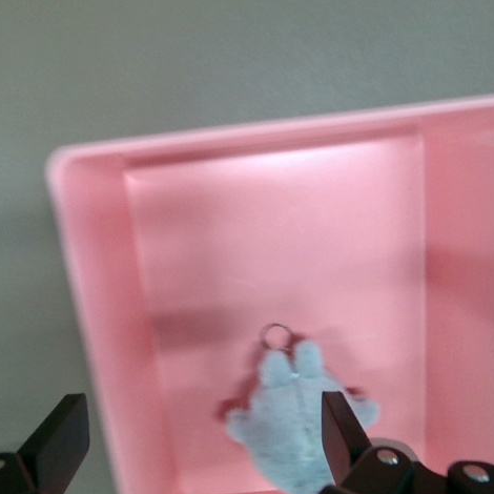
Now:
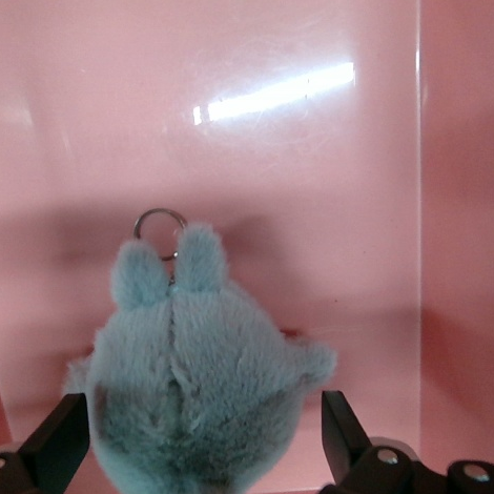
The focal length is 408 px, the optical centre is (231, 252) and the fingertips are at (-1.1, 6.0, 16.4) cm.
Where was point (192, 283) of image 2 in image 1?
[306, 373]
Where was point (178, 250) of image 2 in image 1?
[297, 353]
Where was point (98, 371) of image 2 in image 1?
[259, 422]
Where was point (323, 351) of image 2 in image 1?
[371, 405]
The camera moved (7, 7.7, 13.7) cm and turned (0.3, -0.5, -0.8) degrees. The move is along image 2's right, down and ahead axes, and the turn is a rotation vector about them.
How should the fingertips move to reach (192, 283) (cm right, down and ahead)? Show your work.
Match in image 1: (306, 373)
Lens distortion: small
Corrected for the turn = (306, 373) rotated by (-0.3, 0.5, 0.8) degrees = (308, 377)
Shift in x = 308 − 192 = 116 px
Pixels from centre = 308 − 231 = 77 px
Depth = (focal length × move right − pixels from centre × move ahead) / shift = (408 × 7 − 77 × 13.7) / 116 = (2856 − 1054.9) / 116 = 1801.1 / 116 = 15.5 cm
Right of the camera = (x − centre x) × depth / focal length = (192 − 231) × 15.5 / 408 = -1.5 cm
Down from the camera = (y − centre y) × depth / focal length = (283 − 252) × 15.5 / 408 = 1.2 cm
From the fingertips = (right, down, depth) − fingertips = (-1.5, 1.2, 15.5) − (-1.1, 6.0, 16.4) = (-0.4, -4.8, -0.9) cm
Between the fingers? no
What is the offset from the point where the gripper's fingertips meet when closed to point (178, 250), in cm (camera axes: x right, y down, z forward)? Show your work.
Match in image 1: (297, 353)
Lens distortion: small
Corrected for the turn = (297, 353) rotated by (-0.3, 0.5, 0.8) degrees = (299, 356)
Shift in x = 299 − 178 = 121 px
Pixels from centre = 299 − 231 = 68 px
Depth = (focal length × move right − pixels from centre × move ahead) / shift = (408 × 7 − 68 × 13.7) / 121 = (2856 − 931.6) / 121 = 1924.4 / 121 = 15.9 cm
Right of the camera = (x − centre x) × depth / focal length = (178 − 231) × 15.9 / 408 = -2.1 cm
Down from the camera = (y − centre y) × depth / focal length = (250 − 252) × 15.9 / 408 = -0.1 cm
From the fingertips = (right, down, depth) − fingertips = (-2.1, -0.1, 15.9) − (-1.1, 6.0, 16.4) = (-1.0, -6.1, -0.5) cm
Between the fingers? no
